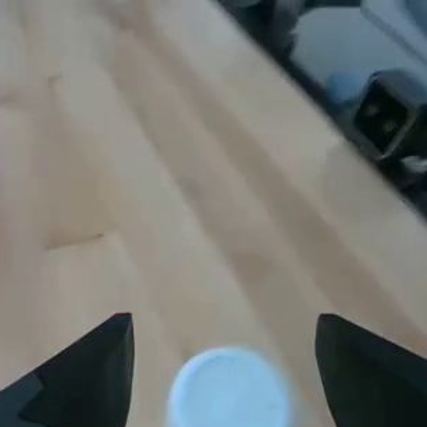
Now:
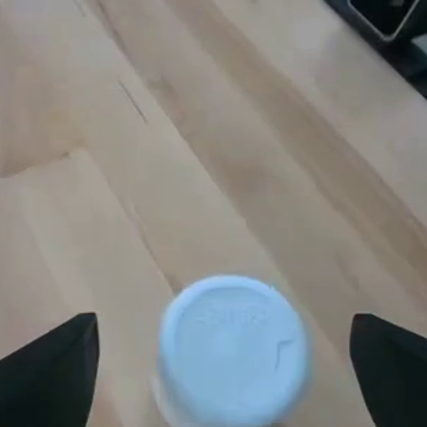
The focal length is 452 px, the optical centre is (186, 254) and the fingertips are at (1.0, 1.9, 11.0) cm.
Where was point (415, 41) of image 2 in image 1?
[403, 160]
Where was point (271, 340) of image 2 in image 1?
[263, 401]
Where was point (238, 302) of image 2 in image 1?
[238, 369]
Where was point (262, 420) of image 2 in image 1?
out of view
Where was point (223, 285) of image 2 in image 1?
[227, 355]
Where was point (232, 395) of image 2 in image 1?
out of view
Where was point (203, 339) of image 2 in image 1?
[207, 397]
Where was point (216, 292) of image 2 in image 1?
[221, 360]
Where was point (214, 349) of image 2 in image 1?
[216, 405]
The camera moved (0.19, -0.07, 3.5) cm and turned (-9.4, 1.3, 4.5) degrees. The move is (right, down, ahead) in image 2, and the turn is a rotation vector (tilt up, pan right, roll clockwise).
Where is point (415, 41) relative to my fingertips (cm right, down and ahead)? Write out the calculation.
Match in image 1: (403, 160)
Lens distortion: small
Corrected for the turn = (403, 160) rotated by (9.4, -1.3, -4.5) degrees = (390, 63)
Disparity in x = 390 - 415 = -25 px
Pixels from centre = 390 - 186 = 204 px
Depth = (focal length · move right - pixels from centre · move ahead) / disparity = (452 · 0.19 - 204 · 3.5) / (-25) = (85.88 - 714) / (-25) = -628.12 / (-25) = 25.1 cm
Right of the camera ≈ 12.9 cm
Down from the camera ≈ -12.0 cm
From the fingertips = (right, down, depth) - fingertips = (12.9, -12.0, 25.1) - (1.0, 1.9, 11.0) = (11.9, -13.9, 14.1) cm
Between the fingers? no
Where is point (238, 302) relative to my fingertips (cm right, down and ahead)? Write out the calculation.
Match in image 1: (238, 369)
Lens distortion: small, but the point shifts too little to triangulate reliably
Estimated depth ≈ 12.0 cm
Right of the camera = (x - centre x) · depth / focal length = (238 - 186) · 12.0 / 452 = 1.4 cm
Down from the camera = (y - centre y) · depth / focal length = (302 - 254) · 12.0 / 452 = 1.3 cm
From the fingertips = (right, down, depth) - fingertips = (1.4, 1.3, 12.0) - (1.0, 1.9, 11.0) = (0.4, -0.6, 1.0) cm
Between the fingers? maybe
